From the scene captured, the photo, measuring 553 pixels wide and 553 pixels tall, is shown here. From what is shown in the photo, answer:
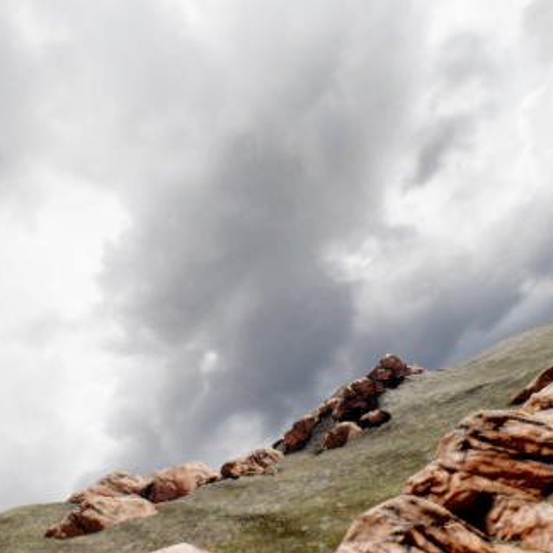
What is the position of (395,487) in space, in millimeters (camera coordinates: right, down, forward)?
(13540, 24428, 58921)

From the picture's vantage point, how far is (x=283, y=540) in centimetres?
5511

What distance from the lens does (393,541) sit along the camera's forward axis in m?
33.6

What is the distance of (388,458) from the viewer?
71.5 meters

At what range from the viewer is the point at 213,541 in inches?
2449

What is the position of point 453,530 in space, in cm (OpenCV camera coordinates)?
(1226, 1779, 3547)

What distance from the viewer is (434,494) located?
1759 inches

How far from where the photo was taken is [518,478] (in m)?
42.7

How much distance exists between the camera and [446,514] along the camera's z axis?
37.8 metres

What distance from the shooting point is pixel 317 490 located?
69017 millimetres

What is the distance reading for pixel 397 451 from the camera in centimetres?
7279

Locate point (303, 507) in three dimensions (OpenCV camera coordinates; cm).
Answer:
(331, 2859, 6240)

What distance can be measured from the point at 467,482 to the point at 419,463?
2121cm
